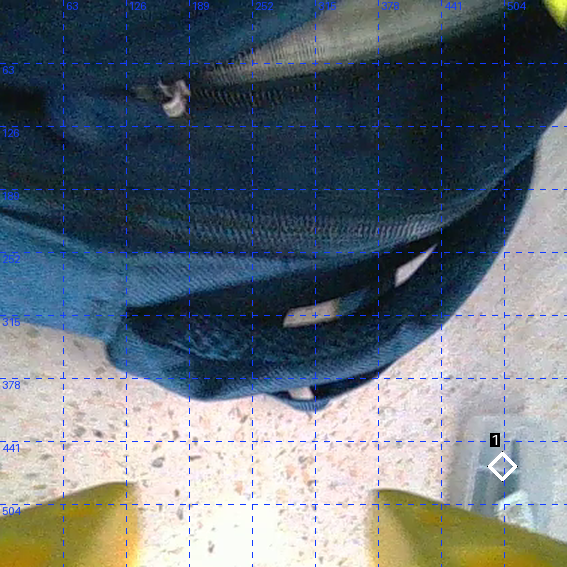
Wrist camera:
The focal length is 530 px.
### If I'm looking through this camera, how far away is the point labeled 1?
0.22 m

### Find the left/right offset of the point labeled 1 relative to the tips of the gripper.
right by 0.11 m

